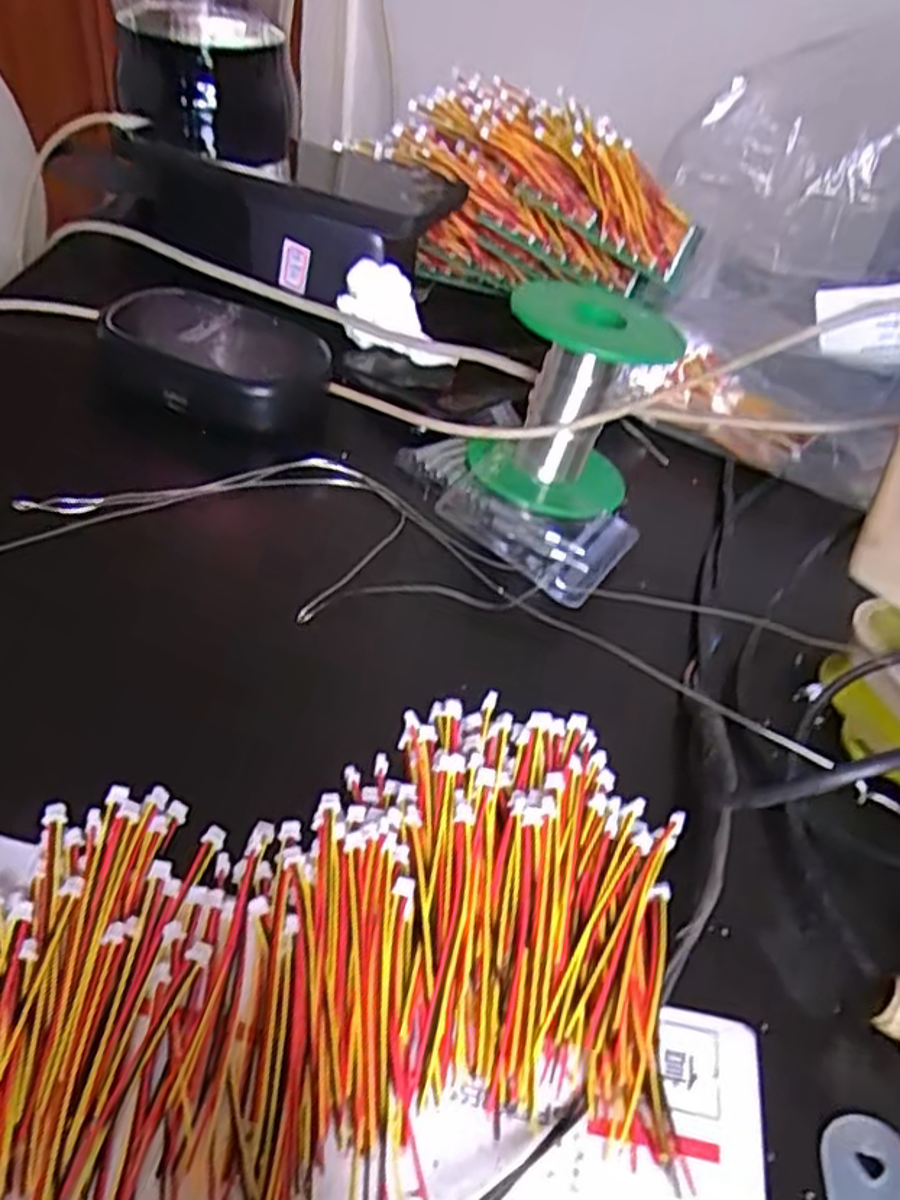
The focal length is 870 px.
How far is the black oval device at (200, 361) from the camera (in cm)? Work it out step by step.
Opposite edges: (97, 325), (327, 390)
Physical size: about 10.5 cm
Size in pixels = sqrt((327 - 97)^2 + (390 - 325)^2) = 239 px
Distance from the camera = focal length * physical size / size in pixels = 870 * 10.5 / 239 = 38.2 cm
